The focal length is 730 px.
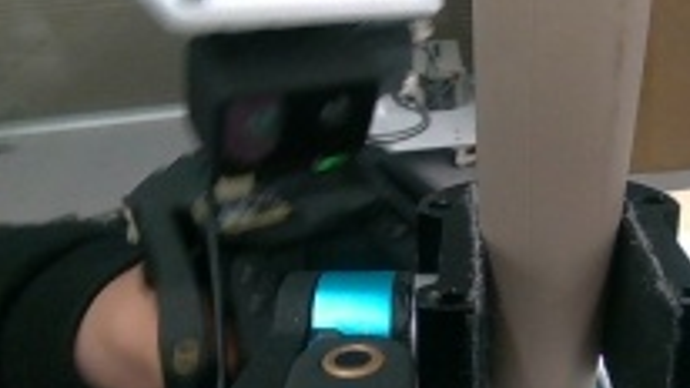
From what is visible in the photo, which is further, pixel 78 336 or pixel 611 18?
pixel 78 336

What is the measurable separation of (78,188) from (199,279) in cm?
248.6

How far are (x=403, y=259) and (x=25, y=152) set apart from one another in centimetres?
293.6

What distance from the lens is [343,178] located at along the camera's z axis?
19.9cm

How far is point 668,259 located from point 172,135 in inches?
110.77

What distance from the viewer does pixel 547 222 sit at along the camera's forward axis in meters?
0.082

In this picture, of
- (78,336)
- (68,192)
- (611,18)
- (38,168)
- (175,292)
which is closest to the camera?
(611,18)

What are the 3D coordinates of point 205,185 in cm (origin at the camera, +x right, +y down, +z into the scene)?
(-3.4, -0.2, 18.9)

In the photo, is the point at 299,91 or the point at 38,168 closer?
the point at 299,91

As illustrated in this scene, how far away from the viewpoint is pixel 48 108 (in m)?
2.907

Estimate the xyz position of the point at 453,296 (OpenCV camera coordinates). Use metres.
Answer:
(0.012, 0.011, 0.075)

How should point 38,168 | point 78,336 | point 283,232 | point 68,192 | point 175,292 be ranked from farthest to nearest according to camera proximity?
point 38,168
point 68,192
point 78,336
point 283,232
point 175,292

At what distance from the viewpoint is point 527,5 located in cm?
7.1

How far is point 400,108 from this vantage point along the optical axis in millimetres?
2461

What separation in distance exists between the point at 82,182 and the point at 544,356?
2618mm

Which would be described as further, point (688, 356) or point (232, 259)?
point (232, 259)

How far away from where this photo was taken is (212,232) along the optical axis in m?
0.178

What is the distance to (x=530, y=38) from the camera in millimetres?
73

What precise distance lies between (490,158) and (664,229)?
2.4cm

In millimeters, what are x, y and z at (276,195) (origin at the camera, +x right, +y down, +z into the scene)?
(-17, 1, 191)

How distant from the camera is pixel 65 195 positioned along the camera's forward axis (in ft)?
8.207

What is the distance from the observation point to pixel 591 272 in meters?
0.085
